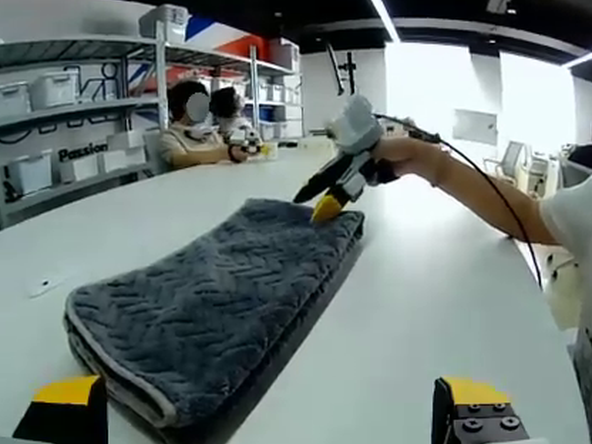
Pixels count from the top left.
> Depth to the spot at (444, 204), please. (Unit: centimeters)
Depth: 61.2 centimeters.
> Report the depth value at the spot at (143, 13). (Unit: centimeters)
Roughly 241.3 centimeters from the viewpoint.
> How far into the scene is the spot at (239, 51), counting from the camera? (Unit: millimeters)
About 4074 millimeters from the camera.
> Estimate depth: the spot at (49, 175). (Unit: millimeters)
Approximately 1630 millimeters.
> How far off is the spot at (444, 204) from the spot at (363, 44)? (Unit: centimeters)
The distance is about 533.7 centimeters.
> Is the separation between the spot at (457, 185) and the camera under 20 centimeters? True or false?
false
